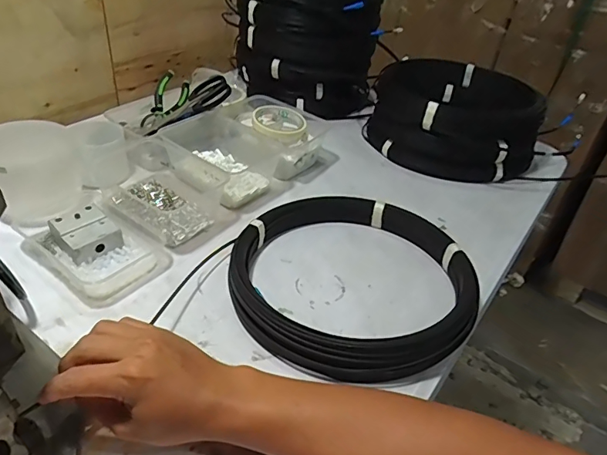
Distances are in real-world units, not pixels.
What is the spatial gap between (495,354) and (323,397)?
1201mm

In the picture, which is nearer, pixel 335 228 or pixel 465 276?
pixel 465 276

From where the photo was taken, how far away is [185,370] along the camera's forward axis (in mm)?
351

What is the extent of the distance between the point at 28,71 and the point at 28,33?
67mm

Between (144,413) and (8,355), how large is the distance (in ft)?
0.55

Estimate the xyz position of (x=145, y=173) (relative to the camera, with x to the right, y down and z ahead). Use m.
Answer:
(-0.255, -0.086, 0.723)

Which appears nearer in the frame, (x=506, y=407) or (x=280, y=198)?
(x=280, y=198)

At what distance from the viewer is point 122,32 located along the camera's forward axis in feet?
3.15

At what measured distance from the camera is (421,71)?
913 millimetres

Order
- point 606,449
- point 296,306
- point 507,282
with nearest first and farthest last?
point 296,306
point 606,449
point 507,282

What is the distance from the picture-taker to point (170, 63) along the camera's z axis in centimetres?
108.9

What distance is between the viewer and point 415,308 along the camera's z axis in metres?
0.53

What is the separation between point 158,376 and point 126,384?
2.3 centimetres

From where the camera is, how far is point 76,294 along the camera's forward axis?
51.0 centimetres

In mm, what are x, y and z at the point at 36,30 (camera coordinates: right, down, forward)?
(-492, -364, 814)

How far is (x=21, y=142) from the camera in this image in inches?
22.48

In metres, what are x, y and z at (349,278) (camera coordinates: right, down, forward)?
(0.056, 0.062, 0.565)

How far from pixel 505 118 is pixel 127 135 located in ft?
1.94

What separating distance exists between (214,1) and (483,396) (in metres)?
1.26

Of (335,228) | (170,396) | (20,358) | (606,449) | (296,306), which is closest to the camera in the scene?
(170,396)

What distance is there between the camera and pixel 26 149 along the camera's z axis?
0.58 m

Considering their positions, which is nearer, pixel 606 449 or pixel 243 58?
pixel 243 58

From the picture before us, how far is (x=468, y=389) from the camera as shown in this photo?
4.310 feet
